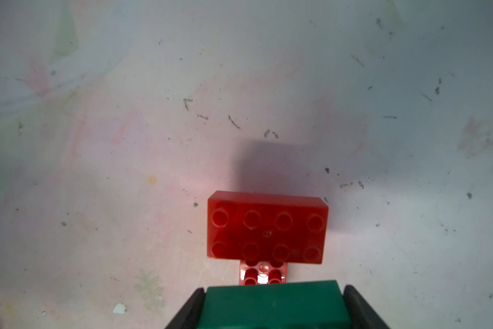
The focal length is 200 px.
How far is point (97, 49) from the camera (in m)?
0.12
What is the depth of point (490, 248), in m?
0.15
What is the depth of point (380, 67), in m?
0.12
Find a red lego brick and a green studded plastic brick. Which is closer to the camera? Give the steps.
Red lego brick: pixel (262, 227), depth ≈ 10.5 cm
Green studded plastic brick: pixel (289, 316), depth ≈ 7.4 cm
Comparison: 7.4 < 10.5
Closer to the camera: green studded plastic brick
